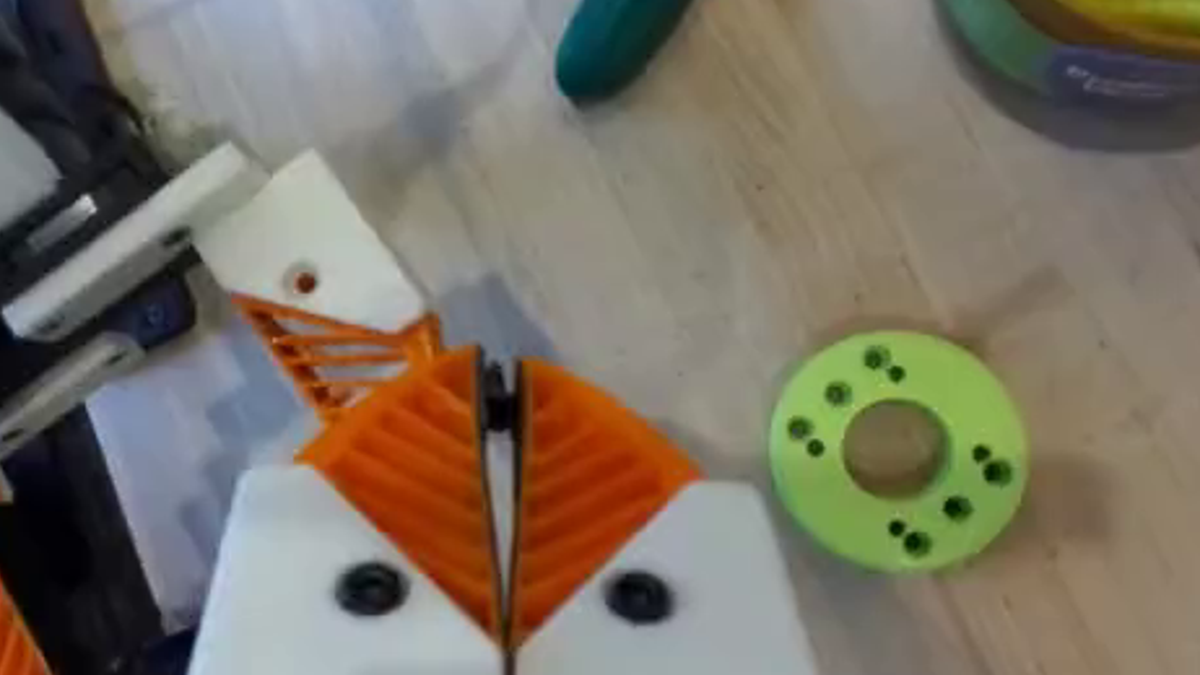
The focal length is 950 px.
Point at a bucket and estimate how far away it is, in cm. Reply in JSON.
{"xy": [1079, 58], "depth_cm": 29.4}
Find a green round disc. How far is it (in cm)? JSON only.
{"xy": [915, 533], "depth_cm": 35.0}
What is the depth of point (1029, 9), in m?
0.291
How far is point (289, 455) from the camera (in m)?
0.425
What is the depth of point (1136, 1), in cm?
28.1
